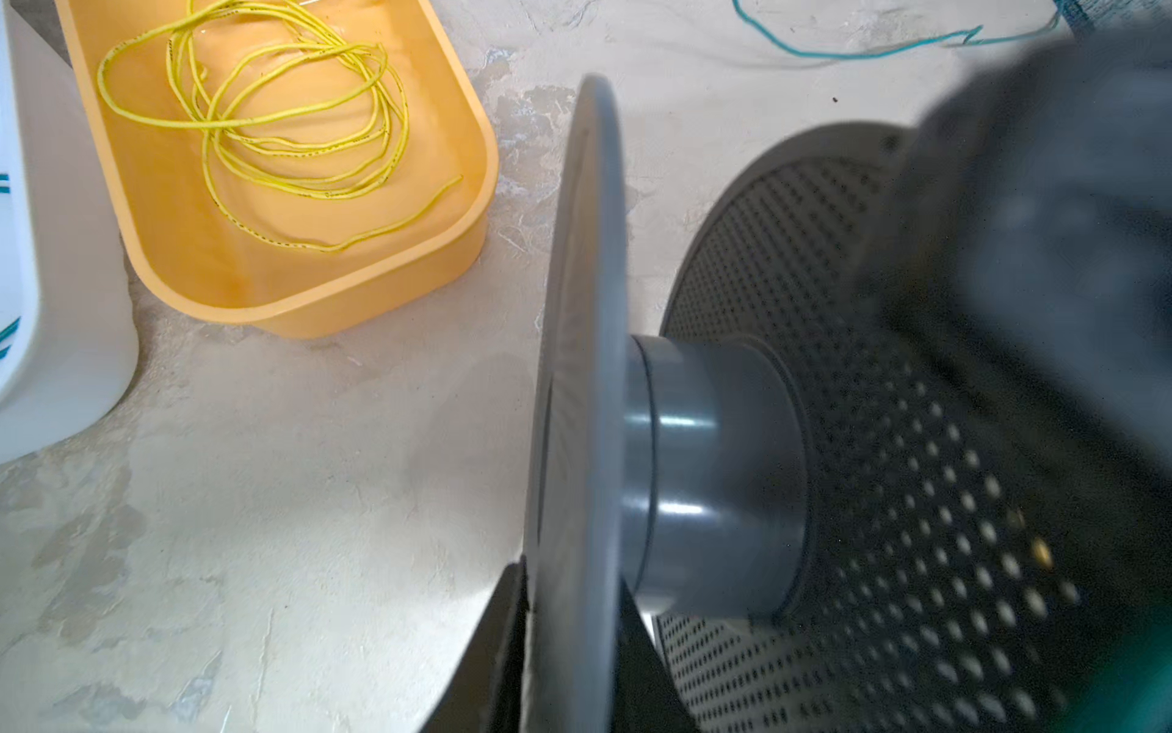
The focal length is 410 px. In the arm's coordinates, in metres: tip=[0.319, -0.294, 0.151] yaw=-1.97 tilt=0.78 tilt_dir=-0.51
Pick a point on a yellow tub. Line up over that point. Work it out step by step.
Yellow tub: at (221, 276)
Going straight down, the gripper lands at: (532, 536)
Gap right in the picture ~ -0.172 m
Gap up in the picture ~ 0.127 m
Picture right, in the arm's axes = (cos(yaw), sin(yaw)) = (cos(-1.97), sin(-1.97)) = (-0.389, -0.921)
Picture up, in the arm's axes = (-sin(yaw), cos(yaw)) = (0.921, -0.389)
Move = gap right * picture right + gap up * picture up = -0.172 * (-0.389, -0.921) + 0.127 * (0.921, -0.389) = (0.184, 0.109) m
Target = tip + move = (0.319, -0.294) + (0.184, 0.109) = (0.503, -0.185) m
Length of the move = sqrt(0.184**2 + 0.109**2) = 0.214 m
Lined up before moving (within 0.02 m)? 0.214 >= 0.02, so no
